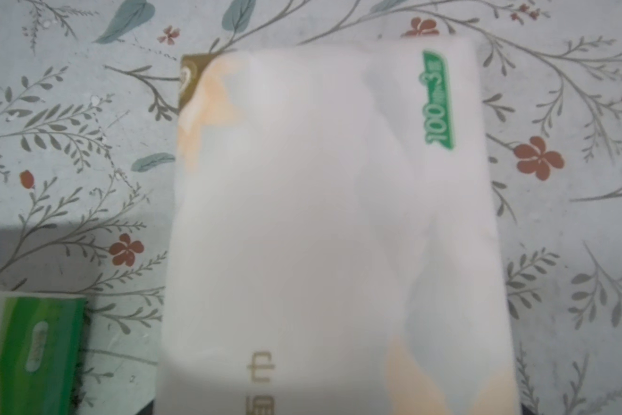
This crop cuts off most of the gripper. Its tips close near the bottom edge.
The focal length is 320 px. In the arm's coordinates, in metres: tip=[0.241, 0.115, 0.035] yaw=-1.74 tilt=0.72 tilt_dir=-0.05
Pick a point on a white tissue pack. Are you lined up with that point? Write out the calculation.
White tissue pack: at (298, 135)
Going straight down, the gripper lands at: (343, 391)
Offset right in the picture ≈ -0.008 m
Offset up in the picture ≈ 0.070 m
Picture right, in the arm's axes = (cos(yaw), sin(yaw)) = (cos(-1.74), sin(-1.74)) = (-0.168, -0.986)
Picture up, in the arm's axes = (-sin(yaw), cos(yaw)) = (0.986, -0.168)
Move = offset right × picture right + offset up × picture up = -0.008 × (-0.168, -0.986) + 0.070 × (0.986, -0.168) = (0.070, -0.004) m
New position = tip + move = (0.241, 0.115) + (0.070, -0.004) = (0.311, 0.111) m
Distance to move = √(0.070² + (-0.004)²) = 0.070 m
Lined up (within 0.02 m)? 0.070 ≥ 0.02, so no
